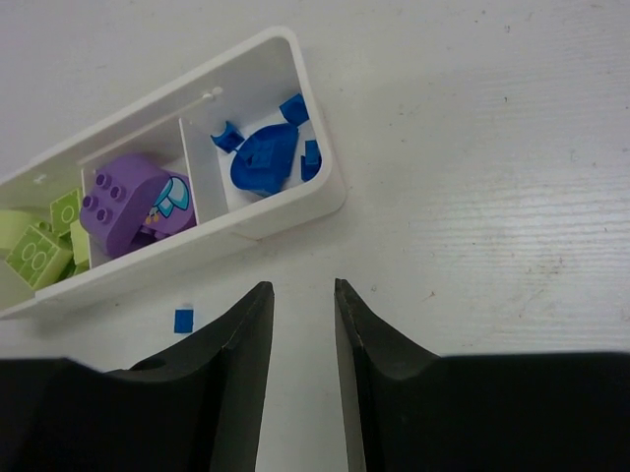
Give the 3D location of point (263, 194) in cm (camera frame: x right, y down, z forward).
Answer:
(-3.4, -2.8, 24.4)

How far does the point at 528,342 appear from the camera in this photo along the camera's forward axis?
192 mm

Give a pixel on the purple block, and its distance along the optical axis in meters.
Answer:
(133, 197), 0.229 meters

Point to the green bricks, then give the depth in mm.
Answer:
(39,249), 263 mm

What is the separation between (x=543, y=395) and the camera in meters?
0.031

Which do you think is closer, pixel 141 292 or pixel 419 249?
pixel 419 249

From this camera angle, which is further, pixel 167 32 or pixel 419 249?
pixel 167 32

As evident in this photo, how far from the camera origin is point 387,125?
0.784ft

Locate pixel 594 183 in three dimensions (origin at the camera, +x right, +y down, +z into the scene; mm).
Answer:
(140, -28, 194)

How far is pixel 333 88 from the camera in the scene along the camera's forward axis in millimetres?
257

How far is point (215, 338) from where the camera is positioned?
0.294ft

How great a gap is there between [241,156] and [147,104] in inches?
2.45

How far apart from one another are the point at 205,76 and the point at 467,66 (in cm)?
15.2

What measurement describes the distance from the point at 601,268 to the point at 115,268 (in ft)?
0.825

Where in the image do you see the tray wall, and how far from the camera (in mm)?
(247, 221), 198 mm

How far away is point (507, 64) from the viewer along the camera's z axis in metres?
0.220

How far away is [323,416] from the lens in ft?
0.728

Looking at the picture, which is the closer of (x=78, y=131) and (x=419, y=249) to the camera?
(x=419, y=249)

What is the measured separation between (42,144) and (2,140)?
0.063m

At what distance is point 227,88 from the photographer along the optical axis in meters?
0.231
